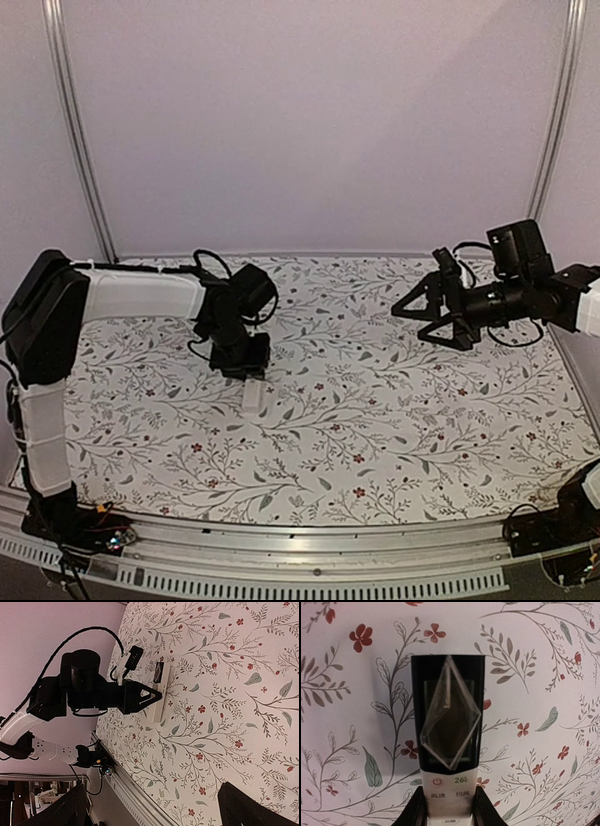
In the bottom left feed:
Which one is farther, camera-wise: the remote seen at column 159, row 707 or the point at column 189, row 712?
the remote seen at column 159, row 707
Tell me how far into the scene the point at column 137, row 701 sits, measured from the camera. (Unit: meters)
approx. 0.335m
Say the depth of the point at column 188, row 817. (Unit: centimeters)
approx. 30.0cm
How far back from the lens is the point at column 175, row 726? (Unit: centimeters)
approx. 36.5cm
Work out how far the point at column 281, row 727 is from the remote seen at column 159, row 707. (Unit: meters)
approx. 0.284m
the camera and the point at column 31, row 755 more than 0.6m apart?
no
